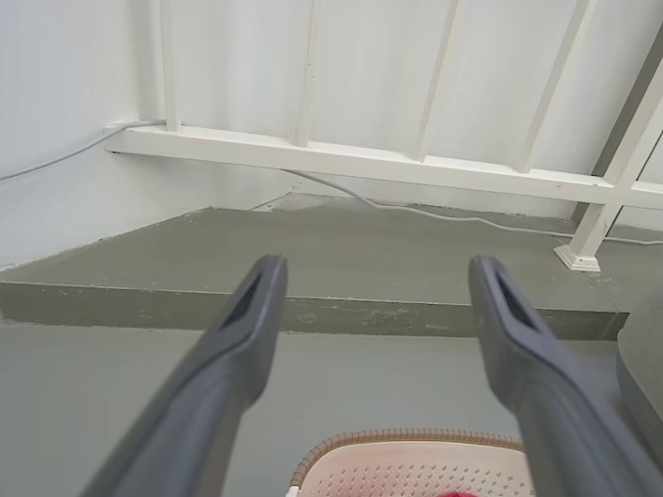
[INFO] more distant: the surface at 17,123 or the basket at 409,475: the surface at 17,123
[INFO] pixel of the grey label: no grey label visible
